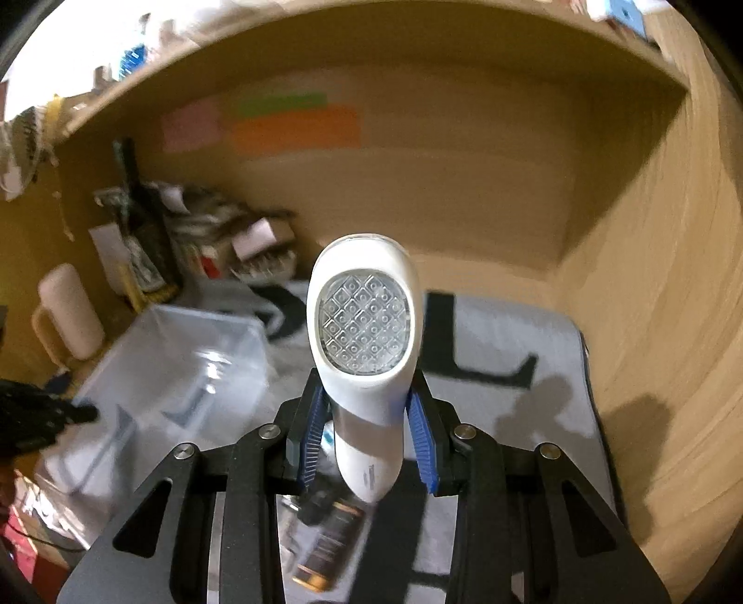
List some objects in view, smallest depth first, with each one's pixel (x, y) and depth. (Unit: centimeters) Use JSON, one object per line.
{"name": "dark glass bottle", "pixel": [142, 225], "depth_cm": 29.1}
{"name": "green sticky note", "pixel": [254, 107], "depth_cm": 34.1}
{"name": "orange sticky note", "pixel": [330, 127], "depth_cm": 34.9}
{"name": "pink sticky note", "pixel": [196, 125], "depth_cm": 36.6}

